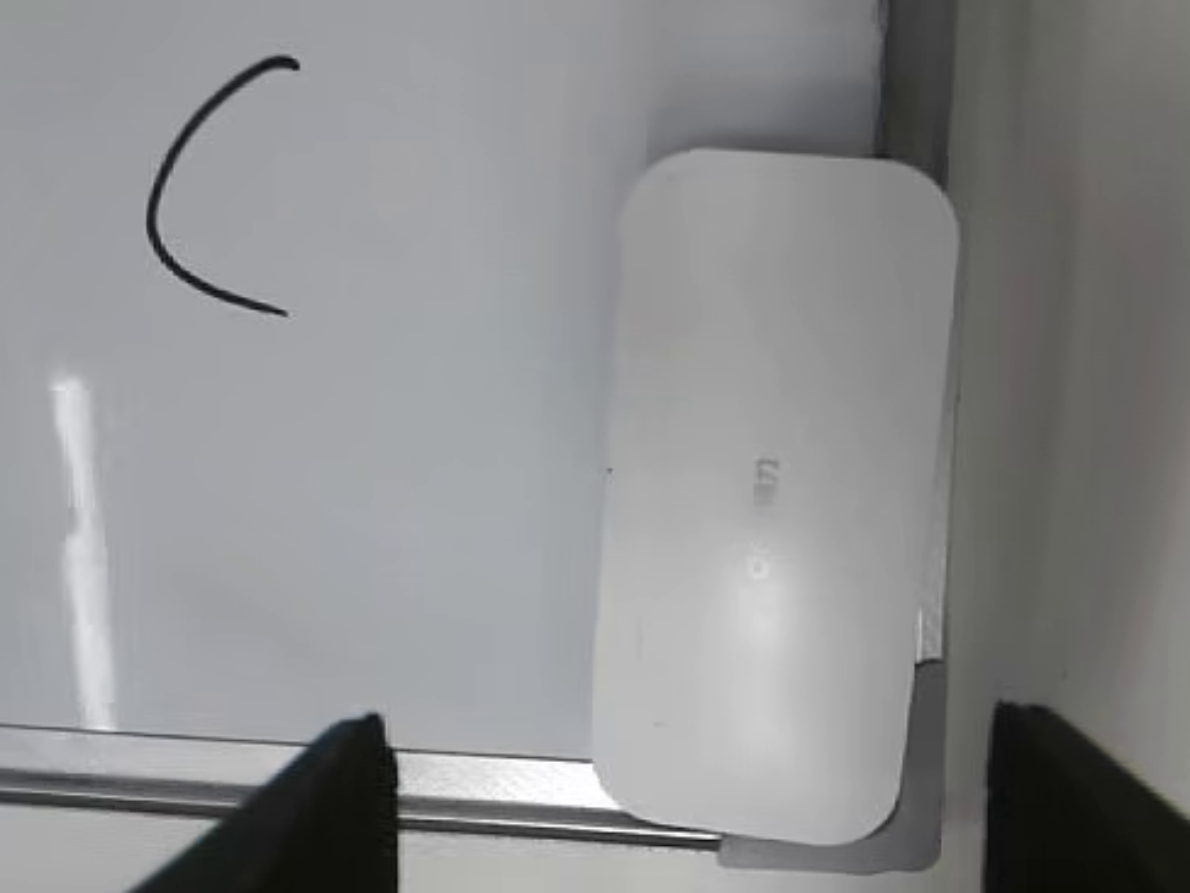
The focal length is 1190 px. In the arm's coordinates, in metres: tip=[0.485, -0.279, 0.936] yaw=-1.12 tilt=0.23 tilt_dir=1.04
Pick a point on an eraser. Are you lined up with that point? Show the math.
Eraser: pixel (769, 489)
Going straight down, the gripper lands at: (750, 531)
Error right in the picture ~ 0.004 m
Error up in the picture ~ 0.008 m
Picture right, in the arm's axes = (cos(yaw), sin(yaw)) = (cos(-1.12), sin(-1.12)) = (0.436, -0.900)
Picture up, in the arm's axes = (-sin(yaw), cos(yaw)) = (0.900, 0.436)
Move = error right * picture right + error up * picture up = 0.004 * (0.436, -0.900) + 0.008 * (0.900, 0.436) = (0.009, 0.000) m
New position = tip + move = (0.485, -0.279) + (0.009, 0.000) = (0.494, -0.279) m
Distance to move = sqrt(0.009**2 + 0.000**2) = 0.009 m
Lined up (within 0.02 m)? 0.009 < 0.02, so yes
